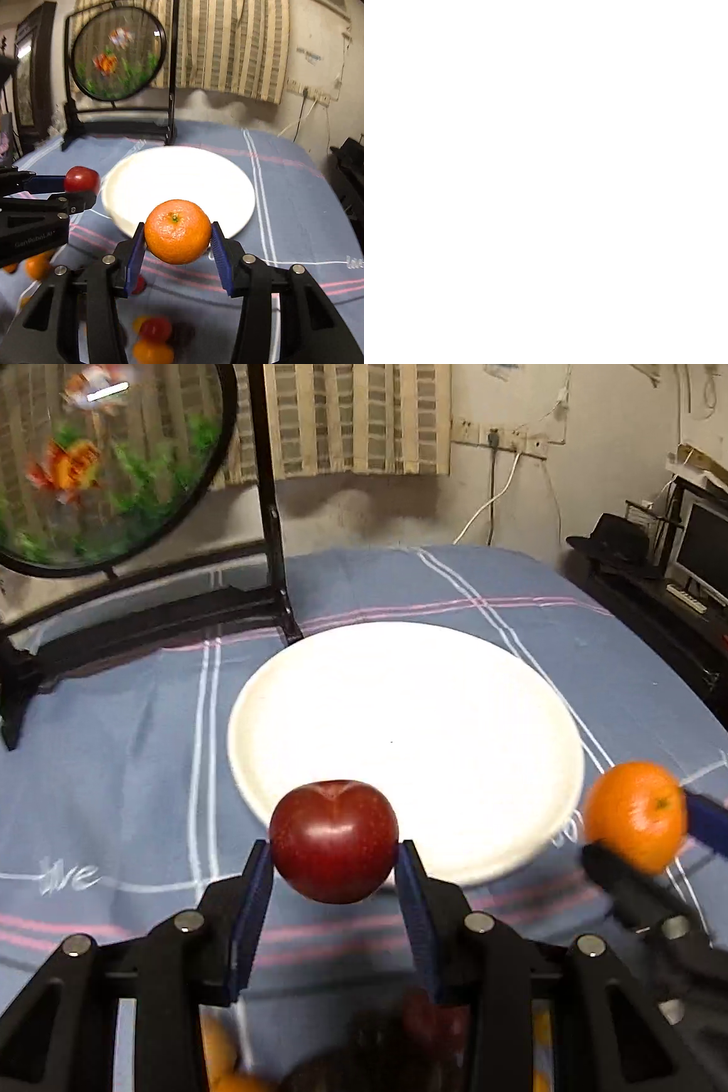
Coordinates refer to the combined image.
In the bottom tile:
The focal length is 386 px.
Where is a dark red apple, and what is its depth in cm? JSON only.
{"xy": [334, 842], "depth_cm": 10.6}
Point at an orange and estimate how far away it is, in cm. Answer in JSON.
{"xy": [635, 815], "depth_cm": 9.7}
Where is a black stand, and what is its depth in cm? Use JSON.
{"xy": [95, 459], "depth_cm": 22.5}
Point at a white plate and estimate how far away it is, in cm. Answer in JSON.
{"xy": [395, 704], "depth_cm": 31.3}
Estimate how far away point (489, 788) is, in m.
0.25
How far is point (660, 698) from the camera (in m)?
0.29
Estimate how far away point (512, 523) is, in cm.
94.7
